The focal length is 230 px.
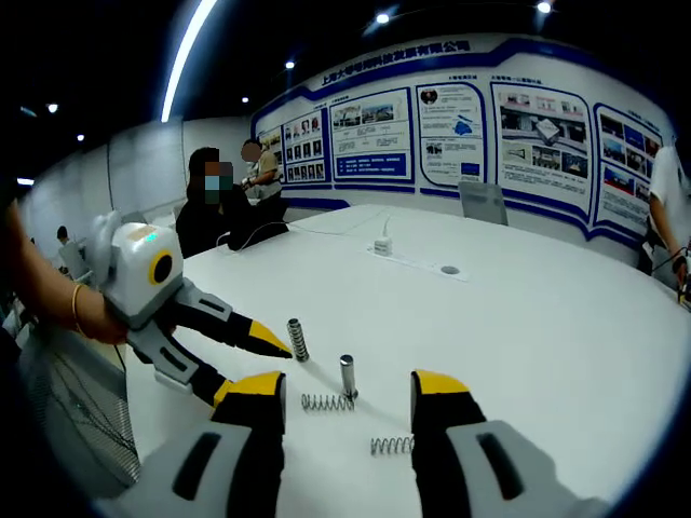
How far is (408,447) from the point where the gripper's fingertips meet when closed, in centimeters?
10.9

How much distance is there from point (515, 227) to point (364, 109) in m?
2.04

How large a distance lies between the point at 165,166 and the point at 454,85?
4.61 meters

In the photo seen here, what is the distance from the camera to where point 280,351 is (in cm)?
19.5

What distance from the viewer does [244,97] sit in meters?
2.98

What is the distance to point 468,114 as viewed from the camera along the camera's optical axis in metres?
1.49

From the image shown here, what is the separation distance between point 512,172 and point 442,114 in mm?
835

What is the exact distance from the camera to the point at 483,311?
12.34 inches

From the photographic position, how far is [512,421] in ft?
0.46

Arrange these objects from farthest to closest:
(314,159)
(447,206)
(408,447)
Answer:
(314,159) > (447,206) > (408,447)

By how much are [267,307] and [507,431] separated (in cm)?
37.3

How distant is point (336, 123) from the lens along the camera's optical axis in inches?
97.76

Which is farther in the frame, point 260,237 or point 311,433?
point 260,237

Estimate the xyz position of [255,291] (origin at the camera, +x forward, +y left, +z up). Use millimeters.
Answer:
(415, 184, -49)

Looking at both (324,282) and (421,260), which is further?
(421,260)

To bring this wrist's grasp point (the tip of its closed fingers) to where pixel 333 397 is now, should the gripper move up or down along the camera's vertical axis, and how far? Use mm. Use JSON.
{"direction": "down", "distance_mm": 68}

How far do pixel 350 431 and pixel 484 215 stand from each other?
1.41 m

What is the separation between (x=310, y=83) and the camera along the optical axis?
2468 mm

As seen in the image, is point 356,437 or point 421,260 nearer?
point 356,437

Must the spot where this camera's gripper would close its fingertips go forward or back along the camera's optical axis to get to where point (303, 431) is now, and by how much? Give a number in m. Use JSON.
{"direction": "forward", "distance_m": 0.042}

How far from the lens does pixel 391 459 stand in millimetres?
137

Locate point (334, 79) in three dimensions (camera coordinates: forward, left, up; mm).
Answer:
(2205, 201, 2442)

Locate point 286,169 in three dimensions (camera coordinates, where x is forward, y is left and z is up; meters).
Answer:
(3.496, 1.065, 1.639)

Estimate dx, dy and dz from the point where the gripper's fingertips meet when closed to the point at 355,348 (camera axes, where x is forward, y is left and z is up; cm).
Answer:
(14.6, -0.4, -4.0)

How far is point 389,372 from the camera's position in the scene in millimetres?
231

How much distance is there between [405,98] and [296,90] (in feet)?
6.39

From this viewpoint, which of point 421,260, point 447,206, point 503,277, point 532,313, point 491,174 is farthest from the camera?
point 447,206
